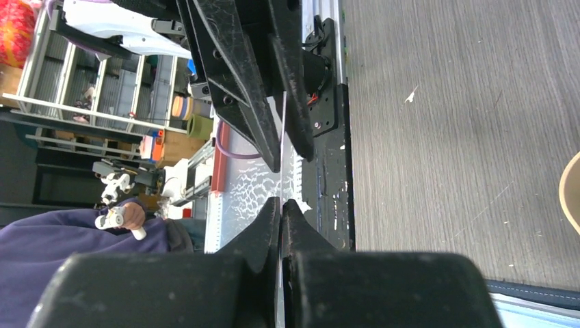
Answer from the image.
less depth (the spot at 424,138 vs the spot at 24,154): the spot at 424,138
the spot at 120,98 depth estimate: 3.49 m
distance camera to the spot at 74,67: 3.27 m
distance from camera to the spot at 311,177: 0.48 m
